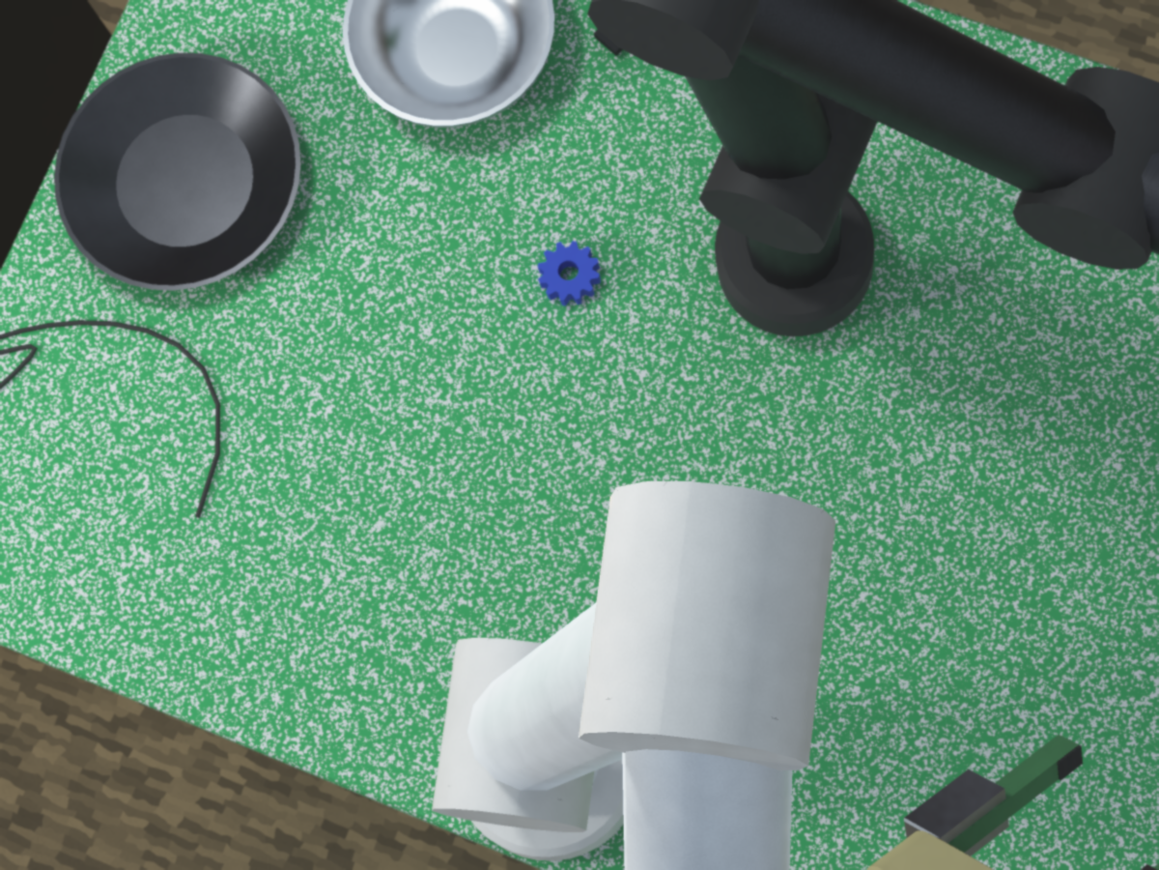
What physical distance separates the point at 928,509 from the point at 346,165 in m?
0.408

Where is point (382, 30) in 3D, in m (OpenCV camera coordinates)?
(-0.120, -0.246, 1.529)

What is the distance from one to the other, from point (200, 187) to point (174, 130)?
0.134ft

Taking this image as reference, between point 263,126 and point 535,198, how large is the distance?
0.172m

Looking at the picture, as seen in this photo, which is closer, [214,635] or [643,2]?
[643,2]

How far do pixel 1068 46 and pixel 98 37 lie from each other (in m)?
0.945

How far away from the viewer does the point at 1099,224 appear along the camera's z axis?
3.976ft

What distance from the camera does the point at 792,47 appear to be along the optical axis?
44.33 inches

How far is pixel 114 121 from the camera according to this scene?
1532 millimetres

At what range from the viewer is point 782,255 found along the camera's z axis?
1.381 metres

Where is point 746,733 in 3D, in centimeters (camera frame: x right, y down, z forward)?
(5.5, 9.9, 83.2)

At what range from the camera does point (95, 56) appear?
2314 millimetres

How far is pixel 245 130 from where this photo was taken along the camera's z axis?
5.010ft

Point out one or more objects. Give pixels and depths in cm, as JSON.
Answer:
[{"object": "bowl", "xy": [447, 55], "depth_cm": 152.9}]

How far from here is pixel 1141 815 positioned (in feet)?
4.537

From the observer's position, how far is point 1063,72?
1.491 meters

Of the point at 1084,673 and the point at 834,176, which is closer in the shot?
the point at 834,176

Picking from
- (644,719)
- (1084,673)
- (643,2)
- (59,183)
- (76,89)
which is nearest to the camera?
(644,719)
